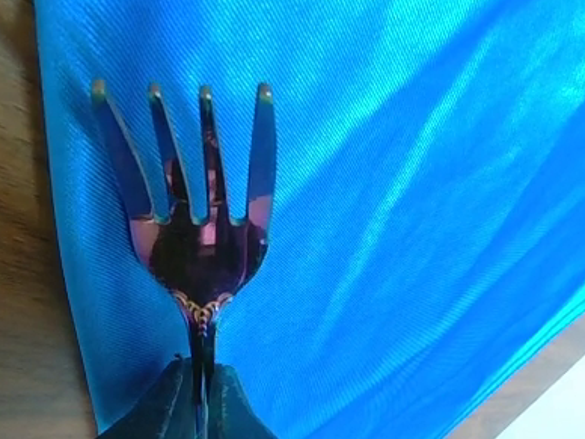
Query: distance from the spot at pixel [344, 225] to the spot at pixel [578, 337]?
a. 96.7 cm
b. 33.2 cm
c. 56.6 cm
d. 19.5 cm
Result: b
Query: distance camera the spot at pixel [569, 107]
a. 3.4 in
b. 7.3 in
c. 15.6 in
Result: b
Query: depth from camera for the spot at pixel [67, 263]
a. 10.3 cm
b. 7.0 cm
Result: a
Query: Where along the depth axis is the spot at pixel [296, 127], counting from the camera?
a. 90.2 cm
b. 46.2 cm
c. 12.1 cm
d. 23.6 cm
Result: c
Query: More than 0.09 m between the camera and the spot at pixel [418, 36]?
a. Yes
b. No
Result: a
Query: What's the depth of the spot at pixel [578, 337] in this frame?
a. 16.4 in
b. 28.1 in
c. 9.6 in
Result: a
